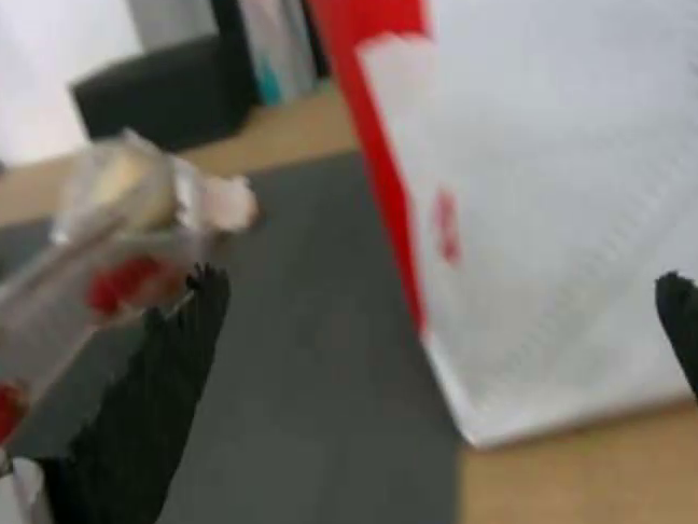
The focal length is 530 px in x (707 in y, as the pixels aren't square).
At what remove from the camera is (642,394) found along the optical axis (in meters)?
0.211

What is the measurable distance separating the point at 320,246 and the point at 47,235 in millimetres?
372

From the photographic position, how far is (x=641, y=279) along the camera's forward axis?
0.192 m

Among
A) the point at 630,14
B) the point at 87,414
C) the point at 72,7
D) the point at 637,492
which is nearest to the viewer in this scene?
the point at 87,414

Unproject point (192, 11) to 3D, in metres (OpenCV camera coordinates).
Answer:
(-0.280, -0.339, 0.991)

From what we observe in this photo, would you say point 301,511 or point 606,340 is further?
point 301,511

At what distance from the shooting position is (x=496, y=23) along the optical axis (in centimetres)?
17.9

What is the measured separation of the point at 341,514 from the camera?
0.236 metres

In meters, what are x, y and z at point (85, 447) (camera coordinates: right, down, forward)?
(-0.040, 0.021, 0.084)

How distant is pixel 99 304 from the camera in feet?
1.356

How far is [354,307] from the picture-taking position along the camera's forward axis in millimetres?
352

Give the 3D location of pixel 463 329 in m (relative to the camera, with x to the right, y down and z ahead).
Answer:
(0.049, 0.022, 0.219)

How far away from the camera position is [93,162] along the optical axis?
531 millimetres

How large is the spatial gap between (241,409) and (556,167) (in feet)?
0.671

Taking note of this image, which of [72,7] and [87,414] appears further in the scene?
[72,7]

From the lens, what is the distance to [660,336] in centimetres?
19.9

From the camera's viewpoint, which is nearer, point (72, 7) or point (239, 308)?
point (239, 308)

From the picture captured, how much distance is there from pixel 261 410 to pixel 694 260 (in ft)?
0.737

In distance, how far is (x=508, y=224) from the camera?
19.8cm

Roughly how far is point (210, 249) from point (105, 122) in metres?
0.357

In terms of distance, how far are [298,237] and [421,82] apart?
27.0cm

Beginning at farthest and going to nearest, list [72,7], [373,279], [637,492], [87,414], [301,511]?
[72,7] → [373,279] → [301,511] → [637,492] → [87,414]

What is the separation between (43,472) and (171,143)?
27.98 inches
